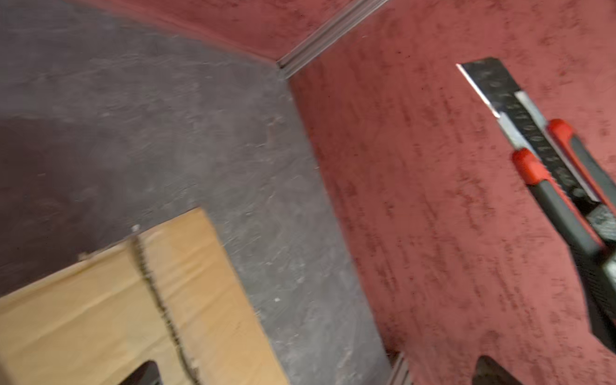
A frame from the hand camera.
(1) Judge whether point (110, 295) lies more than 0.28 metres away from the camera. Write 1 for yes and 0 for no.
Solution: 0
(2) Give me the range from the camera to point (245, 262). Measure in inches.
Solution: Approx. 19 inches
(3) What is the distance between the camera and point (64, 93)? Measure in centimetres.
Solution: Approx. 35 centimetres
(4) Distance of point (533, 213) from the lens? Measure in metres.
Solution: Approx. 0.58 metres
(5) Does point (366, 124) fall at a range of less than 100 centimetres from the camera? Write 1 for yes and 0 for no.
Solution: 1
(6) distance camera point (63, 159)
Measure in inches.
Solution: Approx. 13 inches
